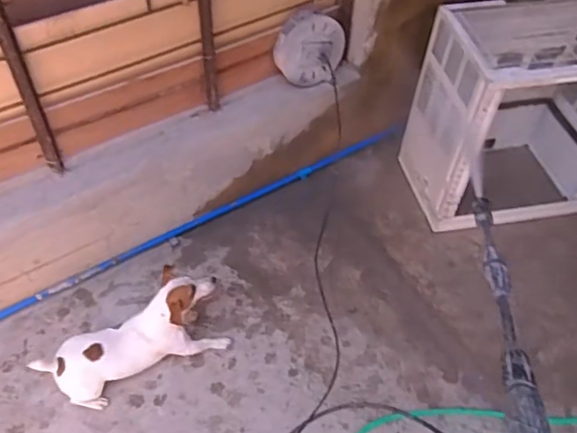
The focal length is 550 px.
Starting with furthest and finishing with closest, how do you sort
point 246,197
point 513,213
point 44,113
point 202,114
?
point 513,213 > point 246,197 > point 202,114 > point 44,113

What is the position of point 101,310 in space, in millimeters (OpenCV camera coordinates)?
(-618, 312, 1793)

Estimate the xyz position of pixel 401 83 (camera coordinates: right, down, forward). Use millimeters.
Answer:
(406, -481, 2013)

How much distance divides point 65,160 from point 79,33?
0.39m

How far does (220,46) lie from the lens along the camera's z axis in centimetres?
165.2

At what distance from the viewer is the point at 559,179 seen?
208.4 centimetres

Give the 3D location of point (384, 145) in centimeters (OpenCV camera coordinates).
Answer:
(37.7, -28.1, 219.2)

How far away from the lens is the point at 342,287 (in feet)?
6.10

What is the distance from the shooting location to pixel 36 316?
69.37 inches

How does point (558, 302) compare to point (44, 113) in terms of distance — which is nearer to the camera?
point (44, 113)

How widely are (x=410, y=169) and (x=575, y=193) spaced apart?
585 mm

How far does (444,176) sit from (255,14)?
0.80 meters

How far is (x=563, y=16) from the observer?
5.842ft

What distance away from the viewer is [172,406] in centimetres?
157.6

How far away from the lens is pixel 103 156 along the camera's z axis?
163.9 centimetres

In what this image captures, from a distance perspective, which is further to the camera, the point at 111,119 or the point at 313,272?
the point at 313,272

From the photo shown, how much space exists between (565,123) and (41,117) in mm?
1797

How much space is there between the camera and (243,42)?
1.68 m

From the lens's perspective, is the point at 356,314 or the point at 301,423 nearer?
the point at 301,423

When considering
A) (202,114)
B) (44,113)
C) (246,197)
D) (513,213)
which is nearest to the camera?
(44,113)

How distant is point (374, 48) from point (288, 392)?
1.15m

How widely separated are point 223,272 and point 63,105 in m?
0.74

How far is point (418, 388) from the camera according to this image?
1641 millimetres
